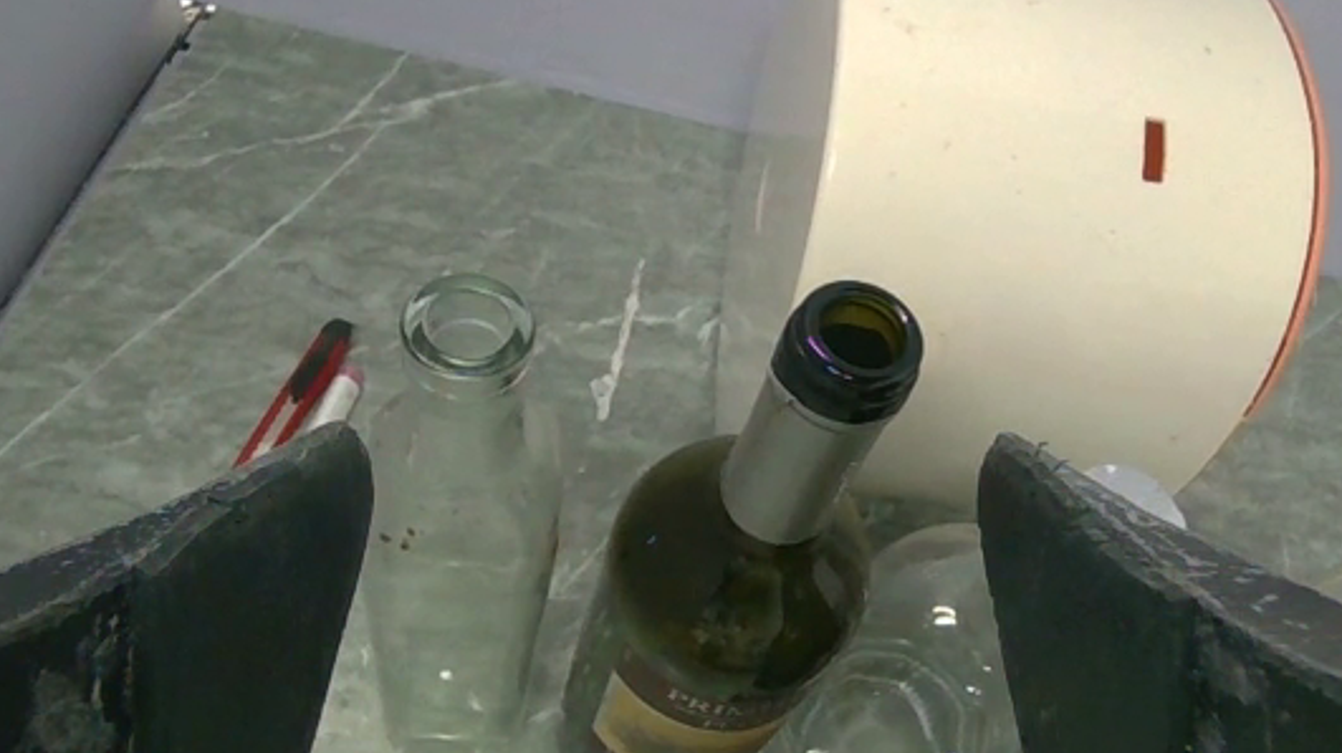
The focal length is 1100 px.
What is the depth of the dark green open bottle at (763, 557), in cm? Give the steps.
Real size ≈ 7.1 cm
Opposite edges: (618, 515), (867, 588)
Apparent size = √((867 − 618)² + (588 − 515)²) = 259 px
Depth = focal length × real size / apparent size = 1100 × 7.1 / 259 = 30.2 cm
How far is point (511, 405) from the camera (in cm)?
25.4
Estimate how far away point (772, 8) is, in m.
0.611
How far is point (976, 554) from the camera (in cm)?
36.1
